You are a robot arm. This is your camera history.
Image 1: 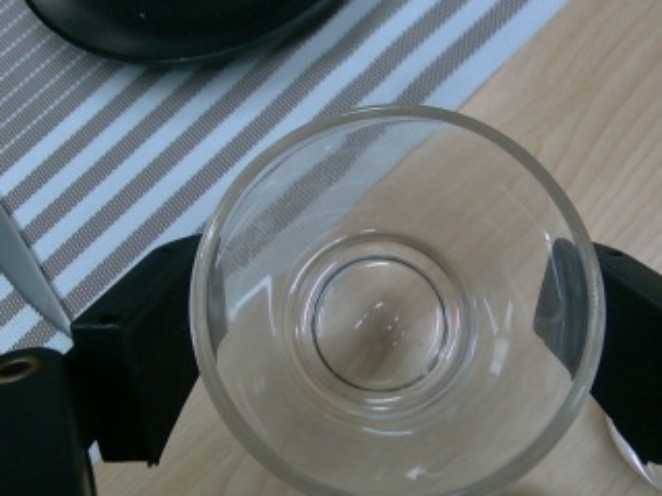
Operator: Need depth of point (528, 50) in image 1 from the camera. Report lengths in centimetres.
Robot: 21.5 cm
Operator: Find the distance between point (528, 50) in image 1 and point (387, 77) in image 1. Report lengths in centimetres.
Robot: 6.9 cm
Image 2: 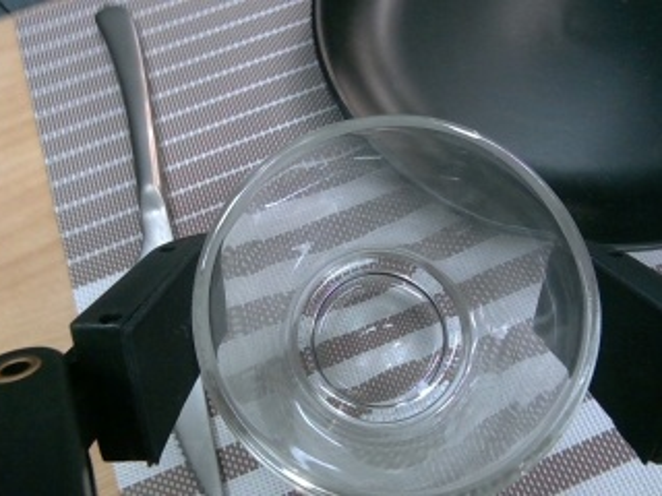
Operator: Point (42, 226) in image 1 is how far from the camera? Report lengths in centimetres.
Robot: 23.0 cm
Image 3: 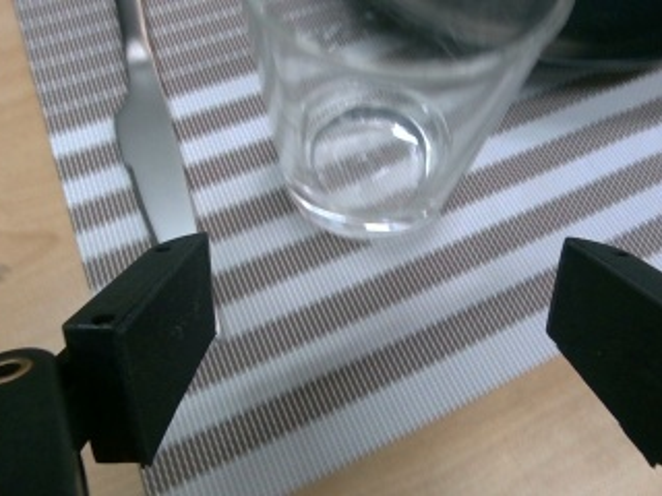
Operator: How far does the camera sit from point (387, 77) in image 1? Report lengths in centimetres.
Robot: 22.1 cm
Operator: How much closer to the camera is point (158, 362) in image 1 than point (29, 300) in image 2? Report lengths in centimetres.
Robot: 10.7 cm
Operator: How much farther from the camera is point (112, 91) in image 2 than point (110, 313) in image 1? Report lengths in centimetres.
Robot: 13.7 cm
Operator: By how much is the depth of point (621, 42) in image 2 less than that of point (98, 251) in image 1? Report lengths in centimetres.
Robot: 3.6 cm
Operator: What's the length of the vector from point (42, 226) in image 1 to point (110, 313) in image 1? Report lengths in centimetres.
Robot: 19.7 cm
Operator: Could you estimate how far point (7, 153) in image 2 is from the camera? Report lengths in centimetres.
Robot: 20.2 cm
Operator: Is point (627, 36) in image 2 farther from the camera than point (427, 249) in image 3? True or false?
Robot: true
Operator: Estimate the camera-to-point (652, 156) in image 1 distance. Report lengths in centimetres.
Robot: 19.6 cm
